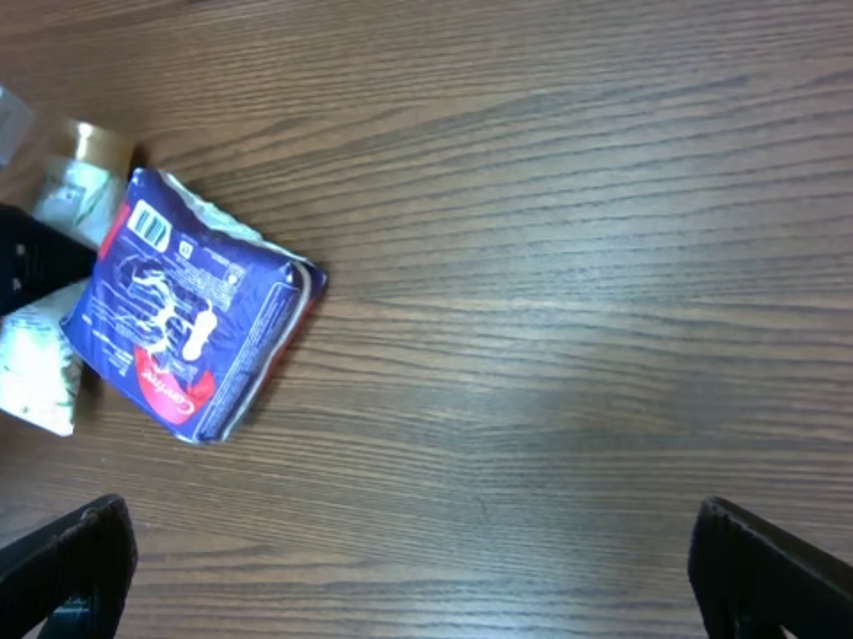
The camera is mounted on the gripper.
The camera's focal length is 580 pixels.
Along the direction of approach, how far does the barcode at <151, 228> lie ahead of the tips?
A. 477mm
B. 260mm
B.
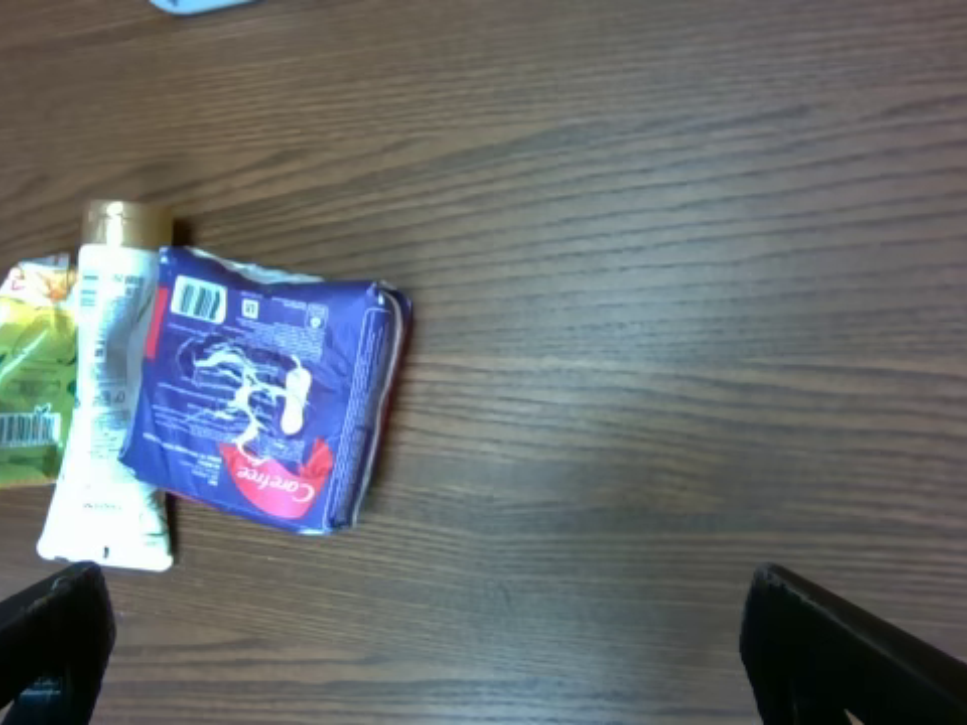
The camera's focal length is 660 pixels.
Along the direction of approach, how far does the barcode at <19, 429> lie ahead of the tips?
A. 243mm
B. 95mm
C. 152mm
A.
